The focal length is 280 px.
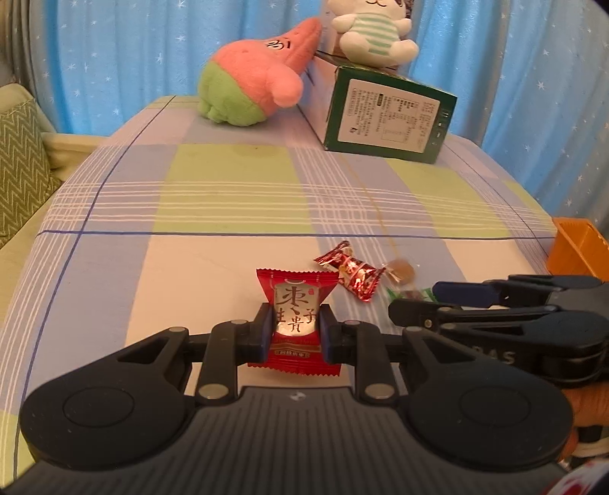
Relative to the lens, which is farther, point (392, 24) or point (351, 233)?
point (392, 24)

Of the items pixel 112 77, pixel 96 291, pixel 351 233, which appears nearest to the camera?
pixel 96 291

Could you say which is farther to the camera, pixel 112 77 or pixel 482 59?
pixel 112 77

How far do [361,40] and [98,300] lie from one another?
41.1 cm

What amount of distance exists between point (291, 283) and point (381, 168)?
11.20 inches

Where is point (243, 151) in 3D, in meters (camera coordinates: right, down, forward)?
(-0.069, -0.117, 0.355)

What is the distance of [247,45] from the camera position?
14.30 inches

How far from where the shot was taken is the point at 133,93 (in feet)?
2.44

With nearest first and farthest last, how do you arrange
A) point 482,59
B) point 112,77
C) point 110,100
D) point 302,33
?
point 302,33 < point 482,59 < point 112,77 < point 110,100

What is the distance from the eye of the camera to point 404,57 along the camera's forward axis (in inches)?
12.73

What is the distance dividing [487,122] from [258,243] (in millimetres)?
714

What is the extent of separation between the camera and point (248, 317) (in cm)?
19.0

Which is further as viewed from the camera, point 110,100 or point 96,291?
point 110,100

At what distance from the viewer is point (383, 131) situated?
0.38m

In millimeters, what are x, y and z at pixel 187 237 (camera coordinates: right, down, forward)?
(-94, -3, 233)

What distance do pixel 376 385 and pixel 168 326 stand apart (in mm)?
155

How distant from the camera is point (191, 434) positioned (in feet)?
0.15

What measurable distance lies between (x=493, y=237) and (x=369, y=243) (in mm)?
197

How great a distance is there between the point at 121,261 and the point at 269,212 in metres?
0.14

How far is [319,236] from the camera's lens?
259 mm

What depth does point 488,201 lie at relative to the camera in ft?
1.25

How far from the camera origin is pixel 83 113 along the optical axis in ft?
2.58

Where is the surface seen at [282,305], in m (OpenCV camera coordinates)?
(-0.008, 0.034, 0.149)
